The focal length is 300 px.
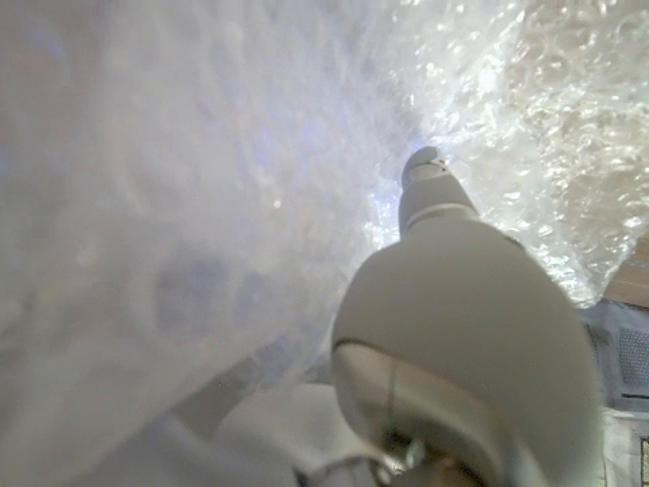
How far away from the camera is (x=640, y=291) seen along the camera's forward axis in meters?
0.53

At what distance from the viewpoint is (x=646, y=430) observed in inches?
25.96

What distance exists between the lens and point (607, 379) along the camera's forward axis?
64.6 centimetres

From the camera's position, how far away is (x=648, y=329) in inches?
26.93

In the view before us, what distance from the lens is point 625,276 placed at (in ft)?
1.46

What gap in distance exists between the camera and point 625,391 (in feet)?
2.16

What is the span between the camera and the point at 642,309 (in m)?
0.68

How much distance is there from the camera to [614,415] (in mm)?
626

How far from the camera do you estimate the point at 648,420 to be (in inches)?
26.16
